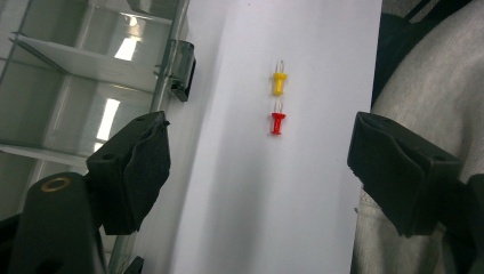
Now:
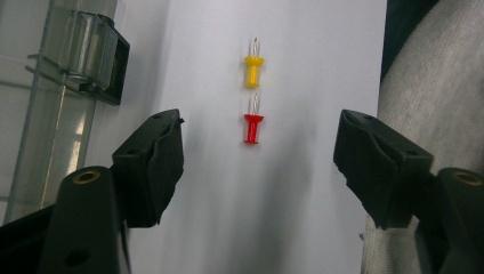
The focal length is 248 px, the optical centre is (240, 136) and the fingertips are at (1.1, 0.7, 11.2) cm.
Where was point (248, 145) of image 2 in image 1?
[274, 136]
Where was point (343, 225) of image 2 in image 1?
[342, 199]
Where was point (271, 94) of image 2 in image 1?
[291, 100]
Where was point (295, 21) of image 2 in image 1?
[310, 49]
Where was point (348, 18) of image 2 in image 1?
[348, 49]
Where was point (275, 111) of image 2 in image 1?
[294, 112]
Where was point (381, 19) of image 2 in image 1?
[373, 51]
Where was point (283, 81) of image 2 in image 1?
[300, 91]
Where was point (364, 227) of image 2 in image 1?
[359, 200]
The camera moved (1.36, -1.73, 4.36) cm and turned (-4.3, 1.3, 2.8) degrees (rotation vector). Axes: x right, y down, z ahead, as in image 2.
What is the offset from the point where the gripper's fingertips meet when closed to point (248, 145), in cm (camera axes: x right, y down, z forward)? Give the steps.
Match in image 1: (274, 136)
Lens distortion: small
Without the rotation = (274, 136) rotated by (4.3, -1.3, -2.8) degrees = (268, 116)
Shift in y = 116 - 145 = -29 px
Pixels from centre = 116 - 136 = -20 px
Depth = (focal length * move down - pixels from centre * move ahead) / shift = (248 * (-1.73) - (-20) * 4.36) / (-29) = (-429.04 - (-87.2)) / (-29) = -341.84 / (-29) = 11.8 cm
Right of the camera = (x - centre x) * depth / focal length = (248 - 240) * 11.8 / 248 = 0.4 cm
Down from the camera = (y - centre y) * depth / focal length = (145 - 136) * 11.8 / 248 = 0.4 cm
From the fingertips = (right, down, depth) - fingertips = (0.4, 0.4, 11.8) - (1.1, 0.7, 11.2) = (-0.7, -0.3, 0.6) cm
Between the fingers? maybe
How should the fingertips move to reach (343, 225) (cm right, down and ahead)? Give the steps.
Match in image 1: (342, 199)
Lens distortion: small
Without the rotation = (342, 199) rotated by (4.3, -1.3, -2.8) degrees = (336, 174)
Shift in y = 174 - 225 = -51 px
Pixels from centre = 174 - 136 = 38 px
Depth = (focal length * move down - pixels from centre * move ahead) / shift = (248 * (-1.73) - 38 * 4.36) / (-51) = (-429.04 - 165.68) / (-51) = -594.72 / (-51) = 11.7 cm
Right of the camera = (x - centre x) * depth / focal length = (343 - 240) * 11.7 / 248 = 4.9 cm
Down from the camera = (y - centre y) * depth / focal length = (225 - 136) * 11.7 / 248 = 4.2 cm
From the fingertips = (right, down, depth) - fingertips = (4.9, 4.2, 11.7) - (1.1, 0.7, 11.2) = (3.8, 3.5, 0.5) cm
Between the fingers? no
